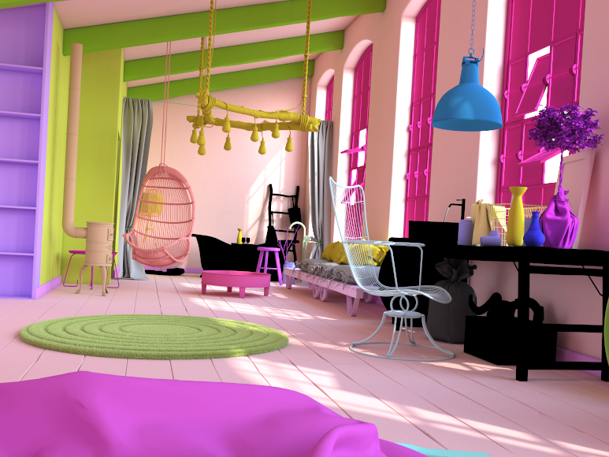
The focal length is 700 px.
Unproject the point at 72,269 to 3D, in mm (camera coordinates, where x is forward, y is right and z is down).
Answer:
(9321, -3066, 550)

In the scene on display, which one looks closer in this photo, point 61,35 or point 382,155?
point 61,35

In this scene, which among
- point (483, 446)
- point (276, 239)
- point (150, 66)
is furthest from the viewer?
point (276, 239)

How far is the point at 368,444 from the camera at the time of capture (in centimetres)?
143

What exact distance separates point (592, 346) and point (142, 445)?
3.95 m

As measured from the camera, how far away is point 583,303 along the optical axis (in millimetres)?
4695

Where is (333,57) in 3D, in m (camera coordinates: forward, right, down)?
(11.82, 0.49, -2.87)

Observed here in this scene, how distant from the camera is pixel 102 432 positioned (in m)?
1.30

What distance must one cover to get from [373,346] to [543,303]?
1.31 m

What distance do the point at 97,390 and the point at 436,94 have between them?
6548mm

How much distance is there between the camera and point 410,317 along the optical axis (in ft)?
16.2

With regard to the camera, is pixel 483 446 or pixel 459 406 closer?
pixel 483 446

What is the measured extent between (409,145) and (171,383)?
7.50m

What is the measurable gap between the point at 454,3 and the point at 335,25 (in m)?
3.97

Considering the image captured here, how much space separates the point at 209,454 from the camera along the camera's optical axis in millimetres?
1335

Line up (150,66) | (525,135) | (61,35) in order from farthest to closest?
(150,66) > (61,35) > (525,135)

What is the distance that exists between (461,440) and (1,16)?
6.58 meters

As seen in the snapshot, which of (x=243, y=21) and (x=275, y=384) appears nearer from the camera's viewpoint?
(x=275, y=384)

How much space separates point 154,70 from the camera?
1059 cm

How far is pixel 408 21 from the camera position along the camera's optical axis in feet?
28.5

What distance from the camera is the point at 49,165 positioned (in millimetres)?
7735

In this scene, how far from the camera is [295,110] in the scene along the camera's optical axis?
43.7 feet

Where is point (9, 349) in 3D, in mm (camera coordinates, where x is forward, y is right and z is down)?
(4314, -1813, 744)
